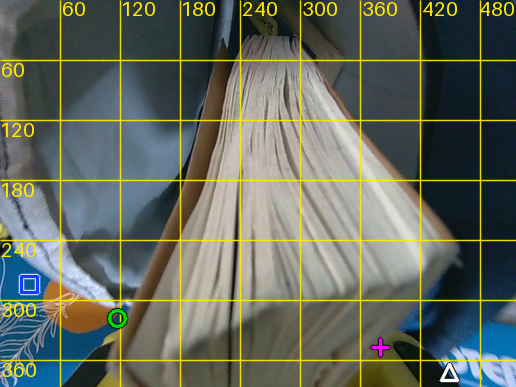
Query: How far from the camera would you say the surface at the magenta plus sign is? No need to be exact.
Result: 6 cm
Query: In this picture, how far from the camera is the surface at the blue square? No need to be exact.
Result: 67 cm
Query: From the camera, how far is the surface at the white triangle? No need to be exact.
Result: 22 cm
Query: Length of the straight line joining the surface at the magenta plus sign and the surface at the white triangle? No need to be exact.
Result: 22 cm
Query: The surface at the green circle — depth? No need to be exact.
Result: 73 cm
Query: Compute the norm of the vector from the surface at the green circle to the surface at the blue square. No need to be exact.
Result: 20 cm
